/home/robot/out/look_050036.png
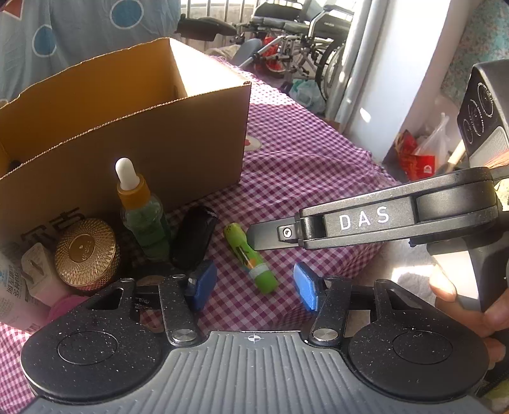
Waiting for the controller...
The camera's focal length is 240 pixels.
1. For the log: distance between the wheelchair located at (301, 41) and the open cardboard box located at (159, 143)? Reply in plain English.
Straight-line distance, the wheelchair located at (301, 41) to the open cardboard box located at (159, 143): 43.5 inches.
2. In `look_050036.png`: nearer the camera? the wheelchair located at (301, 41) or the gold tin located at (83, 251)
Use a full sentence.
Comparing the wheelchair located at (301, 41) and the gold tin located at (83, 251), the smaller distance from the camera belongs to the gold tin.
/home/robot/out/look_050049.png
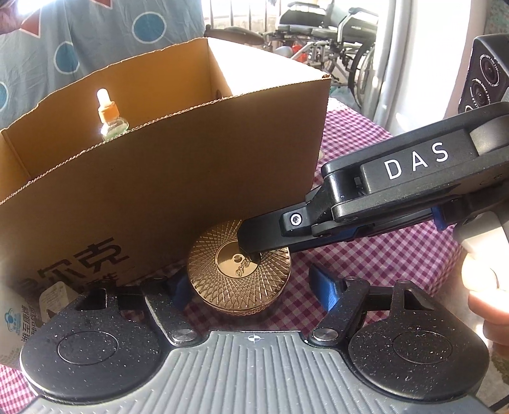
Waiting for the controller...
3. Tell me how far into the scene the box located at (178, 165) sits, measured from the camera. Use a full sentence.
From the viewpoint of this photo, the box located at (178, 165) is 4.2 inches away.
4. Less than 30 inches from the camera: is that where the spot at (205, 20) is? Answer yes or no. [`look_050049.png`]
No
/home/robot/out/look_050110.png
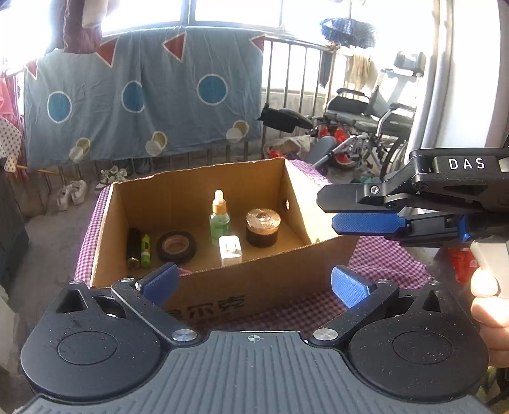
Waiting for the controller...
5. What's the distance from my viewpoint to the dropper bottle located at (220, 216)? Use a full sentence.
From the lens, the dropper bottle located at (220, 216) is about 13.4 inches away.
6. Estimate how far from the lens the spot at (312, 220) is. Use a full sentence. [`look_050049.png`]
Measured from the camera, the spot at (312, 220) is 3.7 inches away.
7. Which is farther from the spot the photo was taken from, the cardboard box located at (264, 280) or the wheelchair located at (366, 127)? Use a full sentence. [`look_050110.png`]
Of the two, the cardboard box located at (264, 280) and the wheelchair located at (366, 127), the farther is the wheelchair.
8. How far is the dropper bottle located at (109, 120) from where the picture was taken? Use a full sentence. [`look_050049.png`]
The dropper bottle located at (109, 120) has a depth from the camera of 7.3 inches.
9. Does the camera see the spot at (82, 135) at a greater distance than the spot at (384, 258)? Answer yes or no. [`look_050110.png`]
Yes
